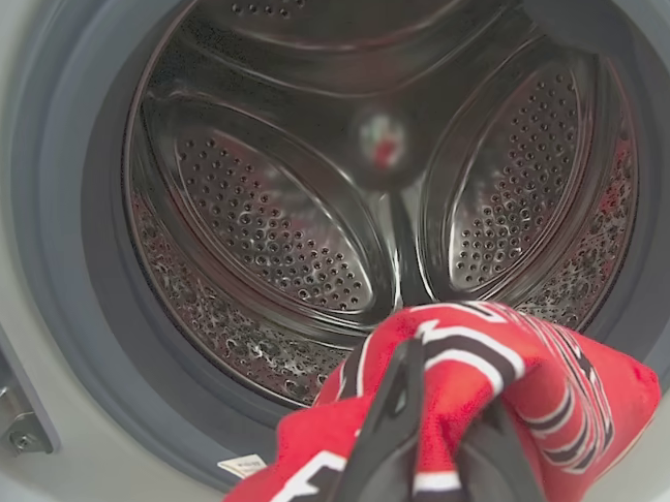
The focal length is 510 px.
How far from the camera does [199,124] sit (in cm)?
58.7

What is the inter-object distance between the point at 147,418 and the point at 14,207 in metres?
0.112

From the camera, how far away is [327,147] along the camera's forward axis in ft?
1.892

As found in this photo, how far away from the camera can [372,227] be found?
606 mm

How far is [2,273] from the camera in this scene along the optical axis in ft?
0.785

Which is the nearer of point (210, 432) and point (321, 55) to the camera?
point (210, 432)

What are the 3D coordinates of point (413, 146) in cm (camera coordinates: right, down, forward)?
(8.7, -11.3, 56.4)

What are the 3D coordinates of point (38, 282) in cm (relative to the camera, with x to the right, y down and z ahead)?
(-12.4, 1.5, 24.0)

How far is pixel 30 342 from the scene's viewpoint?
0.252 meters

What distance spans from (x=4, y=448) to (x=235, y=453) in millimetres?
109

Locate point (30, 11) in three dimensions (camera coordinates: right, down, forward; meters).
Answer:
(-0.102, -0.081, 0.200)

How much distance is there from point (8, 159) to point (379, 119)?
395 mm

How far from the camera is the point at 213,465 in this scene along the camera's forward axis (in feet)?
0.900

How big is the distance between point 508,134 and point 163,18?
389 millimetres

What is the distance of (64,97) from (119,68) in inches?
0.92

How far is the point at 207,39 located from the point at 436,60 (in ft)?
0.715

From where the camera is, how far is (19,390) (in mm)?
255

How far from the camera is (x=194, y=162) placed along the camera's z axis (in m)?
0.603

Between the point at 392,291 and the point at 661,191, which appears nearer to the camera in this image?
the point at 661,191

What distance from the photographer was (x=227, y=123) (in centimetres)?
58.1

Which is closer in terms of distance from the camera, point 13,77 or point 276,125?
point 13,77
